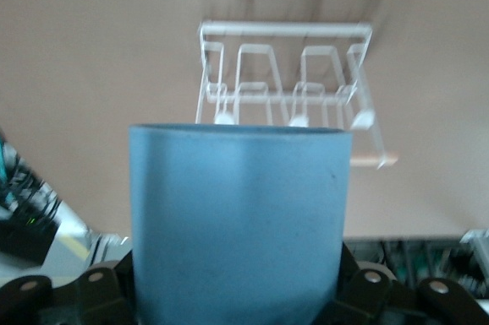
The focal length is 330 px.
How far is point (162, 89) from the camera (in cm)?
52.4
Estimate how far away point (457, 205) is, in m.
0.851
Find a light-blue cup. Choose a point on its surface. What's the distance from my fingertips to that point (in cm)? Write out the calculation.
Where the fingertips would meet: at (244, 249), depth ≈ 16.4 cm
Light-blue cup: at (239, 206), depth ≈ 8.9 cm
Forward = object depth - fingertip depth = 8.9 - 16.4 = -7.5 cm
Right of the fingertips ≈ 0.3 cm
Down from the fingertips ≈ -4.0 cm
Total distance = √(forward² + right² + down²) = √((-7.5)² + 0.3² + (-4.0)²) = 8.5 cm
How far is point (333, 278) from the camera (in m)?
0.108
